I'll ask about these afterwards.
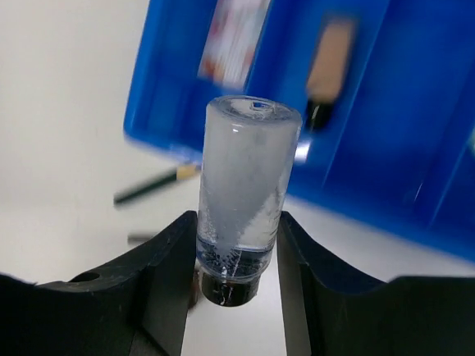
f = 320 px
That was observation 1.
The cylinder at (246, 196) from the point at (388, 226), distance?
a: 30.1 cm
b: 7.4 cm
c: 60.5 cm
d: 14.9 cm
d
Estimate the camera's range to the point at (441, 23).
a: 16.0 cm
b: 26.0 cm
b
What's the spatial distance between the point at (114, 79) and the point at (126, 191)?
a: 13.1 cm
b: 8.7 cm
a
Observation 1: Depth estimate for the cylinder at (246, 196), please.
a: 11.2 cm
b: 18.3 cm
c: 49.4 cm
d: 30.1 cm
a
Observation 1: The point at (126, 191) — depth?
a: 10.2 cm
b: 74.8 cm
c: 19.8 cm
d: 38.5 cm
d
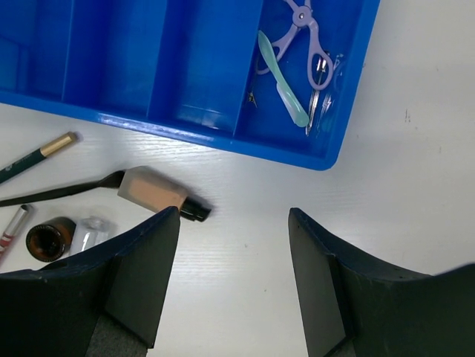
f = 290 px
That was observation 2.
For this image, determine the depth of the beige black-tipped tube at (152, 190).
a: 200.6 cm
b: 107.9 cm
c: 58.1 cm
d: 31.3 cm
d
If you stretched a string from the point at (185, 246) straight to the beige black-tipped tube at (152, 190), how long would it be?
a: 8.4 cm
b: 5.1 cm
a
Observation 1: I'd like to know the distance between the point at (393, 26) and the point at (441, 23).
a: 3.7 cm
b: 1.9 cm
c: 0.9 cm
a
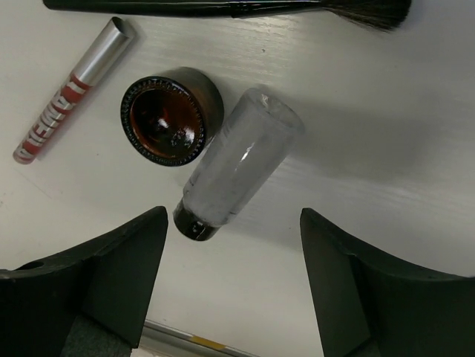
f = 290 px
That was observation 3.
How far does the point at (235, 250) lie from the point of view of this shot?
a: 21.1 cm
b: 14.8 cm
a
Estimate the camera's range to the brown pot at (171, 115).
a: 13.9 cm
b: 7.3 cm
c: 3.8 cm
a
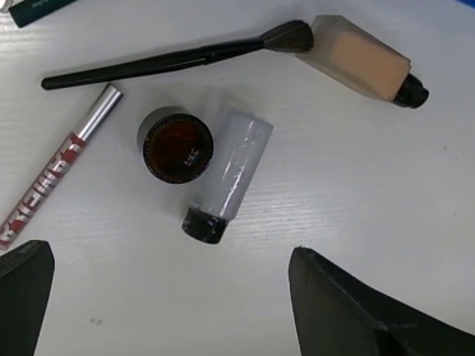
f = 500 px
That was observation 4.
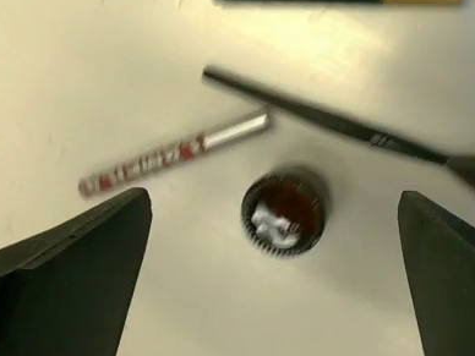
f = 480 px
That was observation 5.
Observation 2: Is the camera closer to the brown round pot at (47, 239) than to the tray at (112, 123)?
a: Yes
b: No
b
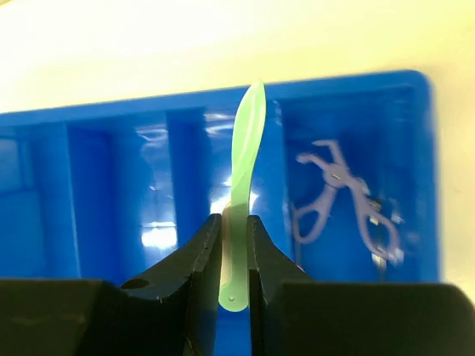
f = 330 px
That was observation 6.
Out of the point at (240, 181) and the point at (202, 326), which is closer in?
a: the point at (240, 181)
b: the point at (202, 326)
b
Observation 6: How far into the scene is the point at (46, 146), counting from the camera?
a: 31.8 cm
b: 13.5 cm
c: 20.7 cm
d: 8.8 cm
a
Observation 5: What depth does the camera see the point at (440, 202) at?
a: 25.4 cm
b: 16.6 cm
a
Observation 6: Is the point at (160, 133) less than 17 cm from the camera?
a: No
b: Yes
a
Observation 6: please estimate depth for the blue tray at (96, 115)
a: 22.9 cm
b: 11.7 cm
a
